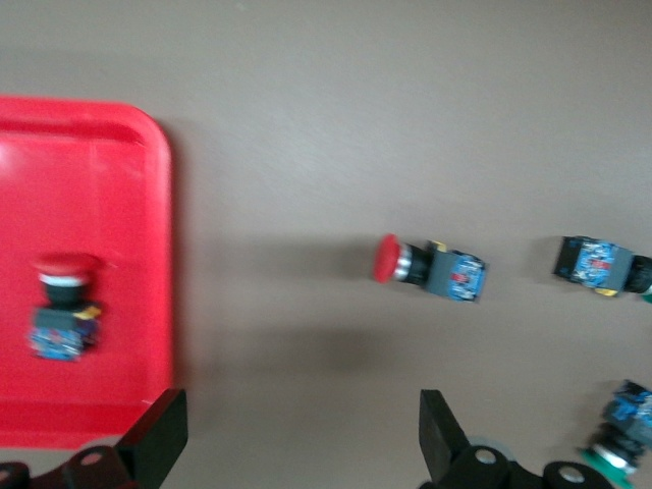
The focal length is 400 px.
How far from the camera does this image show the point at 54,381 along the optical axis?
12.97 inches

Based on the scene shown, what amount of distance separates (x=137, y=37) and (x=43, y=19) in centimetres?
6.9

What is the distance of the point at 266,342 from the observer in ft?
1.068

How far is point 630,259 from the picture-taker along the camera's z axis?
28.9cm

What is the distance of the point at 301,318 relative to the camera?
0.323m

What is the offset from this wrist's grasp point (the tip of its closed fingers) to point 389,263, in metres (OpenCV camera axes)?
(0.054, -0.052, 0.123)

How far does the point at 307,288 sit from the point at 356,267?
43mm

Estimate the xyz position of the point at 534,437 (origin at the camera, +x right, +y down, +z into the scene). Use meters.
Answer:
(0.177, 0.163, 0.337)

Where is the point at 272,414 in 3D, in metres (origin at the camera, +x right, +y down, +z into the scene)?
(-0.048, 0.140, 0.334)

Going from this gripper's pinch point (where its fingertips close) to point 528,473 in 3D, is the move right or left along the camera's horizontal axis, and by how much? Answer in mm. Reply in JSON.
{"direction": "right", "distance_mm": 64}

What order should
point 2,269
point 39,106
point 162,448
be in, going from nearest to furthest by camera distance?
point 162,448 → point 39,106 → point 2,269

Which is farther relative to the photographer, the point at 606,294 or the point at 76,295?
the point at 606,294

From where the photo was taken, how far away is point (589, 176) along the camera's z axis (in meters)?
0.308

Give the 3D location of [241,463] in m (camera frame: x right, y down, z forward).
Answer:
(-0.076, 0.186, 0.340)

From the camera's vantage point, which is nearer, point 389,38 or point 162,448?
point 162,448

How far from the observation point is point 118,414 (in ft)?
1.062

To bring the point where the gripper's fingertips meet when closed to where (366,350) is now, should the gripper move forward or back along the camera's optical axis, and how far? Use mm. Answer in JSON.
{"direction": "forward", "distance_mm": 163}

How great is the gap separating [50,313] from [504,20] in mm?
403

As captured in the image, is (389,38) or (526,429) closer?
(389,38)

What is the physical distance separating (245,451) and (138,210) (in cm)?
22.2

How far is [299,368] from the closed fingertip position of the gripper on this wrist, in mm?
169

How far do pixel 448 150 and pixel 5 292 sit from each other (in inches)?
14.78

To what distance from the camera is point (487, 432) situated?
0.336 metres

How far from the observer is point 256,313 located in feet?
1.057

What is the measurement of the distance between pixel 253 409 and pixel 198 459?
6.8cm

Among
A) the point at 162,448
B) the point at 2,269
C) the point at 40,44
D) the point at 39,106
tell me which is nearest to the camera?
the point at 162,448

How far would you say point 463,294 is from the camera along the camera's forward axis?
293mm
